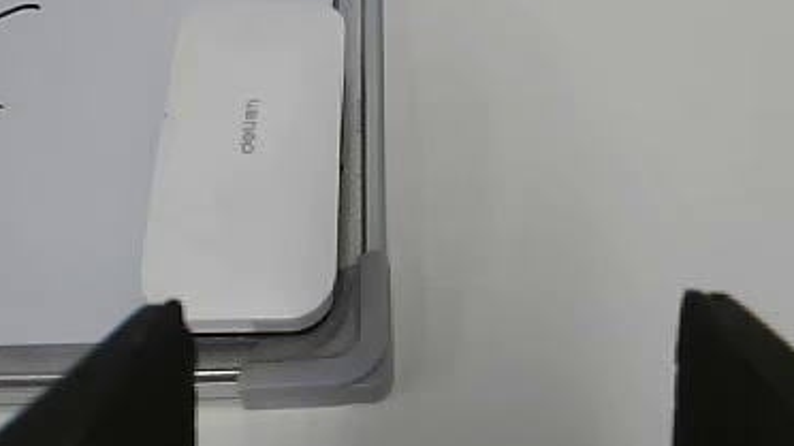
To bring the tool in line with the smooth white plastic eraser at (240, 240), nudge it left.
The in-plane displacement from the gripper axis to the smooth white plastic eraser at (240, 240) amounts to 5.8 centimeters to the left and 9.2 centimeters down.
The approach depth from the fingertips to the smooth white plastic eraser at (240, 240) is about 19.5 centimeters.
